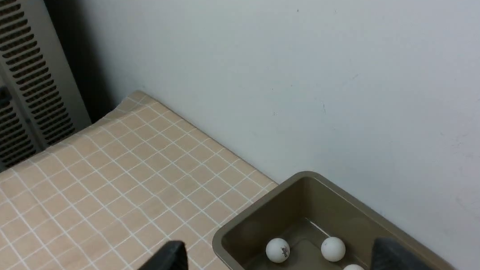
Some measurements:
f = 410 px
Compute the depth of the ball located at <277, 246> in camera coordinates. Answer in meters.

0.664

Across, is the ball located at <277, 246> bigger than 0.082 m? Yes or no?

no

